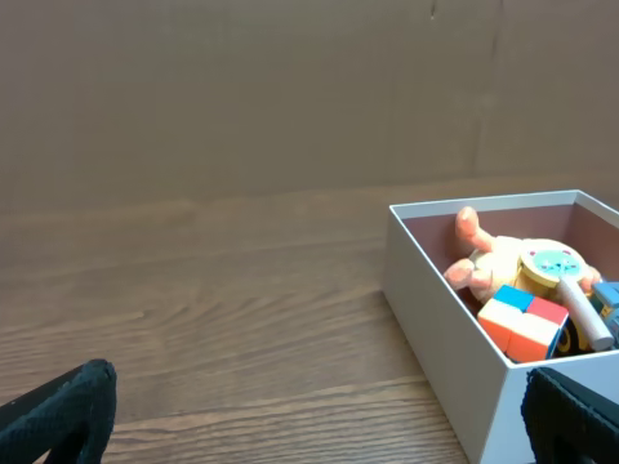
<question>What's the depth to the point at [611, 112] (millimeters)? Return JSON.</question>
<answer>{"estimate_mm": 649}</answer>
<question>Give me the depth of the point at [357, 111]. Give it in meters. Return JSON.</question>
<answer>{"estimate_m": 0.581}</answer>
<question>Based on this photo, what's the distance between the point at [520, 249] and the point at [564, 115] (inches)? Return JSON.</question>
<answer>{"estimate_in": 16.3}</answer>
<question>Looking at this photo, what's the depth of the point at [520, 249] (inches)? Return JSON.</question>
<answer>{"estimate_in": 13.6}</answer>
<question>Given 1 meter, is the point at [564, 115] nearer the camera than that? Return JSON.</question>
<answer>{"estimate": true}</answer>
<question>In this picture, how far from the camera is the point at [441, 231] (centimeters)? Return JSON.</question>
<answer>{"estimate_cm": 38.3}</answer>
